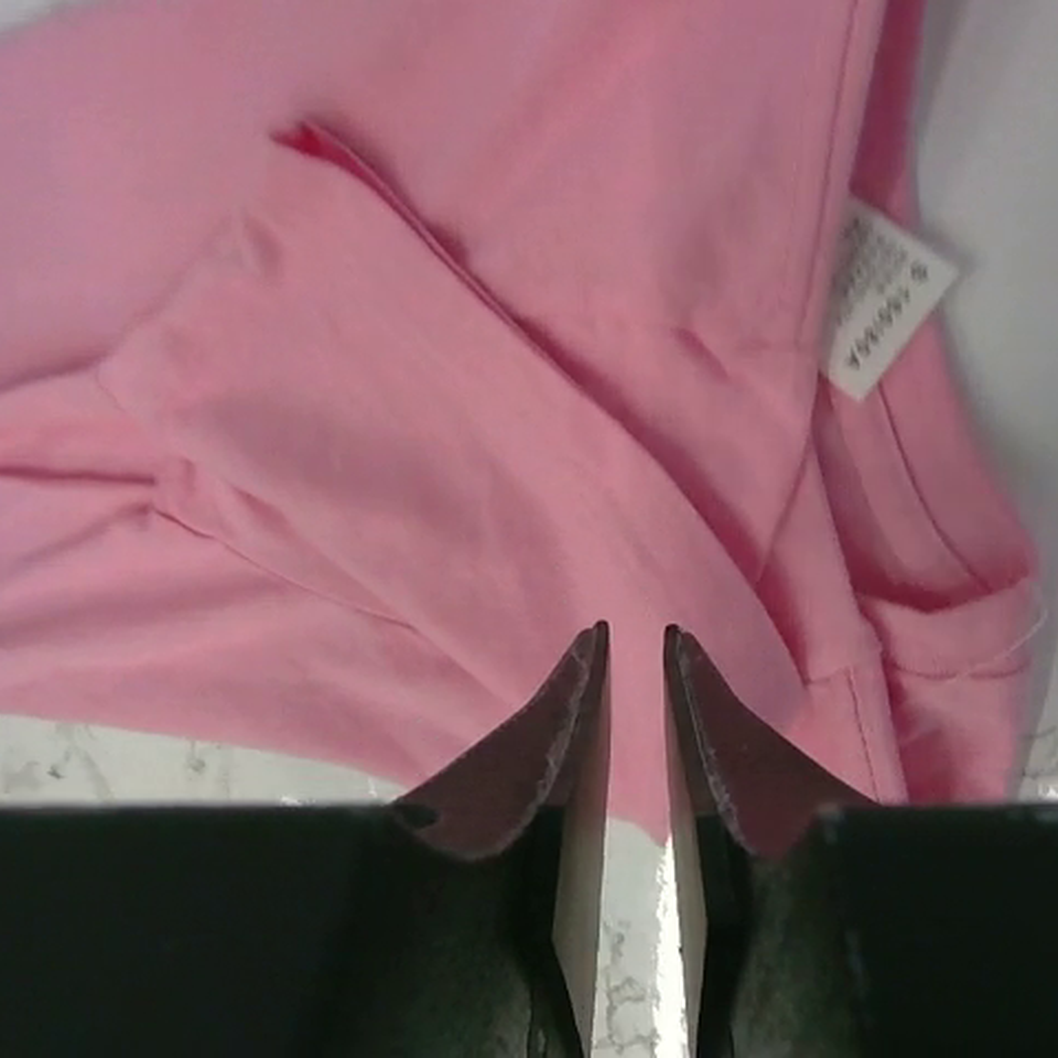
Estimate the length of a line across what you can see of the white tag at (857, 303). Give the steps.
Real size ≈ 2.8 cm
Edges: (822, 355), (908, 232)
Size in pixels = √((908 - 822)² + (355 - 232)²) = 150 px
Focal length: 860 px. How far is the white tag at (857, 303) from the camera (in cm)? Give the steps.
Depth = focal length × real size / size in pixels = 860 × 2.8 / 150 = 16.1 cm
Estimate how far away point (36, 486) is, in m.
0.294
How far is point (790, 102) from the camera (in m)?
0.165
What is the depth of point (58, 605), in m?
0.314
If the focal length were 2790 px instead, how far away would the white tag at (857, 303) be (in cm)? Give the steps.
Depth = focal length × real size / size in pixels = 2790 × 2.8 / 150 = 52.1 cm
